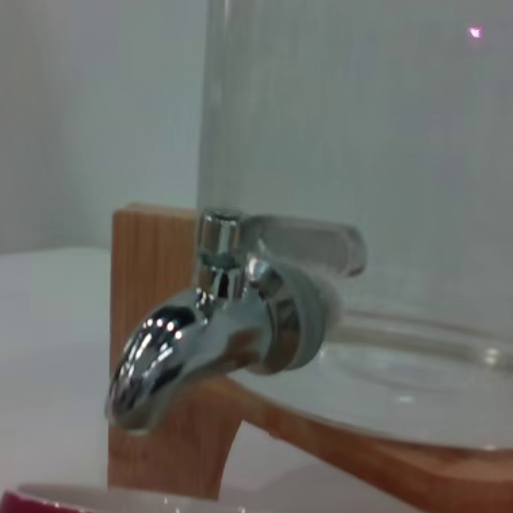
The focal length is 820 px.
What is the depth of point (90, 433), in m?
0.43
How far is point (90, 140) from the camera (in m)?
0.76
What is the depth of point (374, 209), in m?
0.22
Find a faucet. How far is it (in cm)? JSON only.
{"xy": [205, 328], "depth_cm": 21.6}
